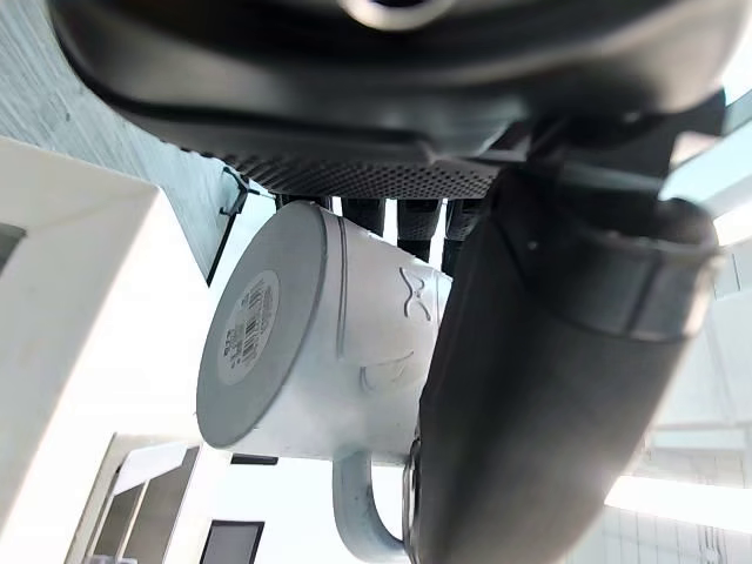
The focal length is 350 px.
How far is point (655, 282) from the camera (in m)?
0.041
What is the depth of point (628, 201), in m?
0.044
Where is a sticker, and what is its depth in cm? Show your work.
Location: (249, 326)
Edge pixels: (227, 384), (270, 270)
Size in pixels = √((270 - 227)² + (384 - 270)²) = 122 px
Real size ≈ 3.2 cm
Depth = focal length × real size / size in pixels = 350 × 3.2 / 122 = 9.2 cm
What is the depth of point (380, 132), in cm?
4.9
